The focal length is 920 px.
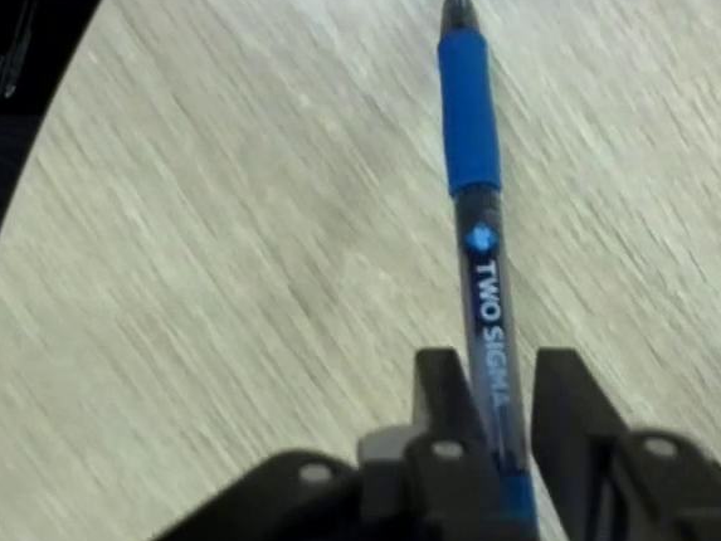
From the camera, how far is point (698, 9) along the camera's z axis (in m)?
0.203

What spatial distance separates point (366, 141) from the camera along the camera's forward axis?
0.222 m

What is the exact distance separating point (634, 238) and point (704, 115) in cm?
3.0

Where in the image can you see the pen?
(471,110)

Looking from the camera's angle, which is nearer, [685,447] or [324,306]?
[685,447]

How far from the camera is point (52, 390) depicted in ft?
0.827

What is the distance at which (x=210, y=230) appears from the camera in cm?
23.4

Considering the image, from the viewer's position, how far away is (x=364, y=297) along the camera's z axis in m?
0.230

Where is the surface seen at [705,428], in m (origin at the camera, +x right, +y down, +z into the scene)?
(0.081, 0.037, 0.219)

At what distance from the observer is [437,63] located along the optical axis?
21.6 centimetres

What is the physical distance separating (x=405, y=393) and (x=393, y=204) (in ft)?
0.157

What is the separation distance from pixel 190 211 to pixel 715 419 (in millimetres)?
137

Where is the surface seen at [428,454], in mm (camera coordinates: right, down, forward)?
(9, 25, 126)

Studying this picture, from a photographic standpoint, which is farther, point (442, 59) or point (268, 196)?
point (268, 196)

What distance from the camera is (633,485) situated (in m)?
0.121

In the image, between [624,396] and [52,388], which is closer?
[624,396]

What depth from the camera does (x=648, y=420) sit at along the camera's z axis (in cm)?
22.1

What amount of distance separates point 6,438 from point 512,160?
160 millimetres
